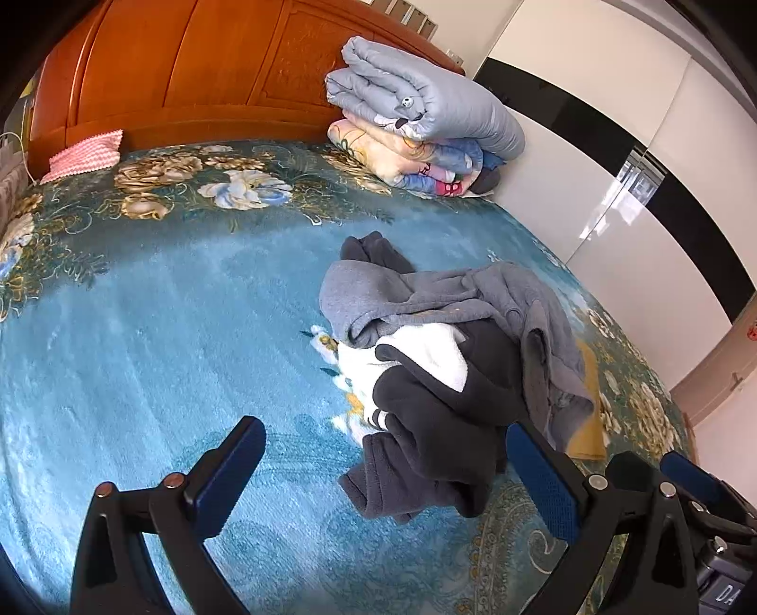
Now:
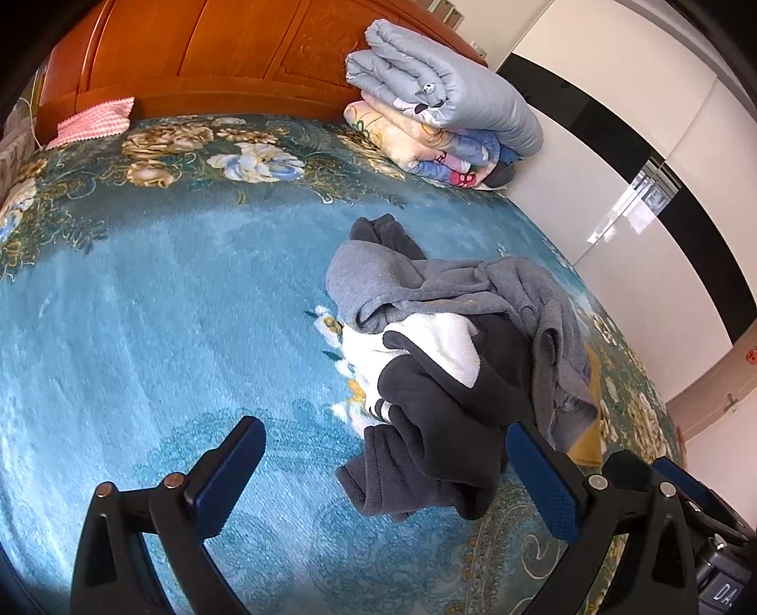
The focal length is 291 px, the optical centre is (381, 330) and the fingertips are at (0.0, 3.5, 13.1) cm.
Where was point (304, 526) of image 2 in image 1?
[311, 533]
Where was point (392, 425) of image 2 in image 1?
[389, 432]
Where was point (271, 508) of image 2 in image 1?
[279, 517]
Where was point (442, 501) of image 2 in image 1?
[441, 501]
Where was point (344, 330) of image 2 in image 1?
[339, 347]
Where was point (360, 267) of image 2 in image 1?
[349, 286]
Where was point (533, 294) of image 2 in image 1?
[518, 297]
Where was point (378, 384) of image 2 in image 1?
[373, 395]
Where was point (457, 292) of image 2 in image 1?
[444, 302]
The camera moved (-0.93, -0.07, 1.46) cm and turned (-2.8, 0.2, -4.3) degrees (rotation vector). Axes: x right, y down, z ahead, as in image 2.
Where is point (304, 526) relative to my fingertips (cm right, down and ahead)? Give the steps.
Same point in image 1: (311, 533)
Lens distortion: too large to triangulate
Depth by eye: about 17.4 cm
Right of the camera: about -5.8 cm
Down from the camera: about 14.5 cm
Offset = (right, down, depth) - fingertips = (-5.8, 14.5, 17.4) - (0.0, 3.5, 13.1) = (-5.8, 11.0, 4.3) cm
Would the fingertips close on that exact spot? no
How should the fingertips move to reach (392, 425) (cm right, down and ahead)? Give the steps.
Same point in image 1: (389, 432)
Lens distortion: too large to triangulate
Depth by eye: about 20.7 cm
Right of the camera: about 0.8 cm
Down from the camera: about 7.0 cm
Offset = (right, down, depth) - fingertips = (0.8, 7.0, 20.7) - (0.0, 3.5, 13.1) = (0.8, 3.5, 7.6) cm
Would the fingertips close on that exact spot? no
